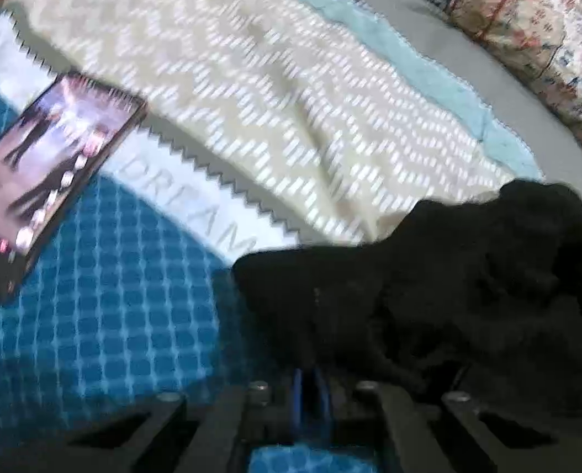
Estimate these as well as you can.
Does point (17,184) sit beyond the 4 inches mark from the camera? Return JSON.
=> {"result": true}
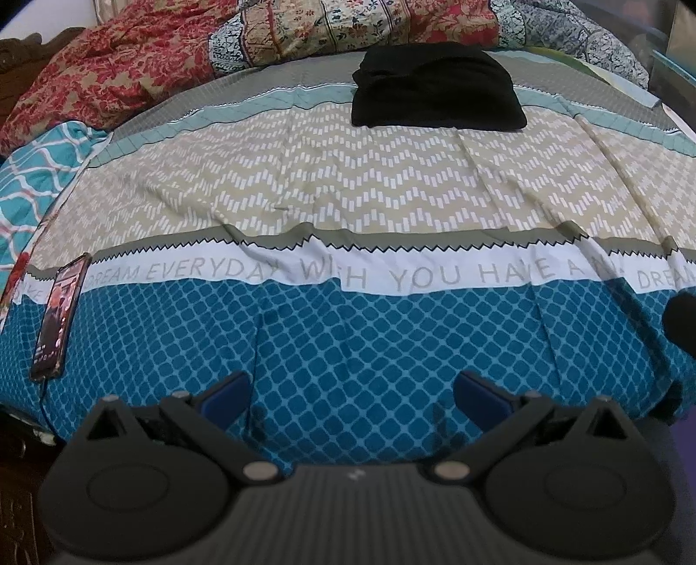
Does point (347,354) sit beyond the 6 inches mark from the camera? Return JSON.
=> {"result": true}
